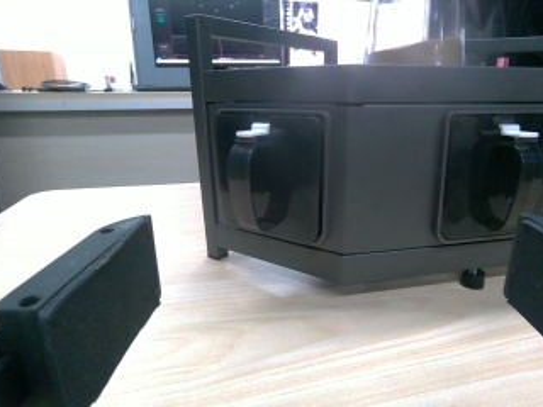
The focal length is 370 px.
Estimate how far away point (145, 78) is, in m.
1.755
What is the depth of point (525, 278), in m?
0.094
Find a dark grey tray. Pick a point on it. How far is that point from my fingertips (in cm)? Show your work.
Where the fingertips would meet: at (326, 228), depth: about 11.4 cm
Dark grey tray: at (394, 170), depth: about 24.7 cm
Forward = object depth - fingertip depth = 24.7 - 11.4 = 13.3 cm
Right of the fingertips: about 5.7 cm
Down from the fingertips: about -3.0 cm
Straight-line distance = sqrt(forward^2 + right^2 + down^2) = sqrt(13.3^2 + 5.7^2 + (-3.0)^2) = 14.8 cm
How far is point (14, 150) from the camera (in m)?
1.369
